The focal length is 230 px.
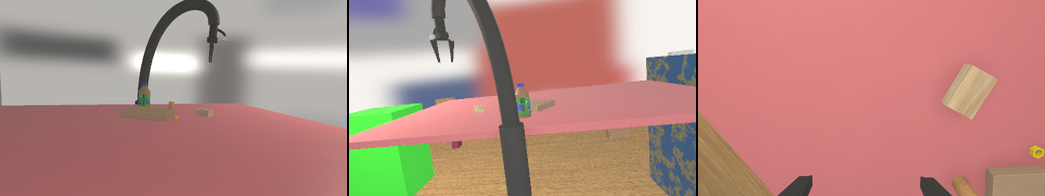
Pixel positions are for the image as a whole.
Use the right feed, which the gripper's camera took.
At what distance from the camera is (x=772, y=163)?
435 mm

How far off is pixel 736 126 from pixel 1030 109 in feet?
1.737

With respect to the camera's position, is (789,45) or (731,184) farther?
(731,184)

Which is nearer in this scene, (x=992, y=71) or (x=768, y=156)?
(x=992, y=71)

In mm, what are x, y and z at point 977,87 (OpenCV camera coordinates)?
(170, -17, 369)

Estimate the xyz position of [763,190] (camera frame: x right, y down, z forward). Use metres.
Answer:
(-0.663, 0.570, 1.416)

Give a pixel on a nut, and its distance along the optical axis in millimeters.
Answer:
(1038, 153), 422 millimeters

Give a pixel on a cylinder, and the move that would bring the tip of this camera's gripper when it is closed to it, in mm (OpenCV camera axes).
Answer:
[963,186], offset (162, 109, 273)

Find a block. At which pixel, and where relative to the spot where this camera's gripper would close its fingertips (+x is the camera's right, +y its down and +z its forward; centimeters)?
[968, 90], offset (16.0, -5.8, 24.2)

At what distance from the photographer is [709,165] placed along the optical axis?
1.386 m

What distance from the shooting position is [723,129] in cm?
42.2

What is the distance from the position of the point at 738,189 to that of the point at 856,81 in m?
1.417

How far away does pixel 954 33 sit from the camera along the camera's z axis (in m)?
0.385

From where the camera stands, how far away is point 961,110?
0.377 metres

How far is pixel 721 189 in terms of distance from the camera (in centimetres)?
141.8

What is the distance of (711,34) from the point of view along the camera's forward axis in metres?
0.389

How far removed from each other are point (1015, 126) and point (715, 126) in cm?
54.7

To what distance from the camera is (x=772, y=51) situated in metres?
0.394

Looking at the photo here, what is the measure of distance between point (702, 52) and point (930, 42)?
38.9 cm

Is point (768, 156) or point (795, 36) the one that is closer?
point (795, 36)
